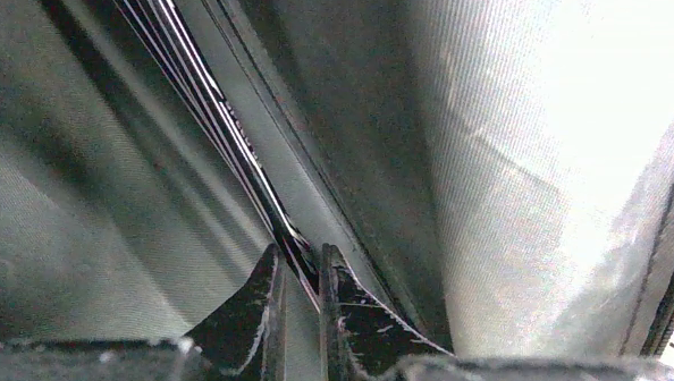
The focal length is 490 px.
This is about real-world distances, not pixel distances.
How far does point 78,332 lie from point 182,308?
0.037 meters

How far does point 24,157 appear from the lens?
14.3 centimetres

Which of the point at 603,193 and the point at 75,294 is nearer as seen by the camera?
the point at 603,193

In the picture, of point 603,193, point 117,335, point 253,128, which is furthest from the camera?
point 117,335

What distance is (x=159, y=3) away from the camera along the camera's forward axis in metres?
0.126

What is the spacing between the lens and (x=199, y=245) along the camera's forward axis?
17.6cm

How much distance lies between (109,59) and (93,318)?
0.088 m

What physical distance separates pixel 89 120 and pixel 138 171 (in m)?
0.022

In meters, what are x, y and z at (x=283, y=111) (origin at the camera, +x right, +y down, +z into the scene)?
(-0.016, -0.023, 0.144)

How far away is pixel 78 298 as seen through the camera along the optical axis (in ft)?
0.526

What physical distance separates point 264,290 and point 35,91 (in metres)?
0.096

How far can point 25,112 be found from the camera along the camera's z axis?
0.139m

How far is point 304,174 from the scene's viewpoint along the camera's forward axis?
153 millimetres

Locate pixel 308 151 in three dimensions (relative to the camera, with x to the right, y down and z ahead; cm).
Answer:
(-0.9, -1.2, 15.0)

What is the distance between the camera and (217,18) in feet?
0.429

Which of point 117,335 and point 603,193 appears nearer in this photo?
point 603,193

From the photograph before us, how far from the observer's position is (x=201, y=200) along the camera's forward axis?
0.168 metres

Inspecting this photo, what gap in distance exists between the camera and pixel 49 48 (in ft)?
0.445

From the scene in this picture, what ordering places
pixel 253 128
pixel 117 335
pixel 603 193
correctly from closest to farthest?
pixel 603 193 → pixel 253 128 → pixel 117 335

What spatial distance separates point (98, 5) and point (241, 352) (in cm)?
11.2

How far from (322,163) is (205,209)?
1.89 inches

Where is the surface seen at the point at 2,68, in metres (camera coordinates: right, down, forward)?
(-0.095, -0.035, 0.132)
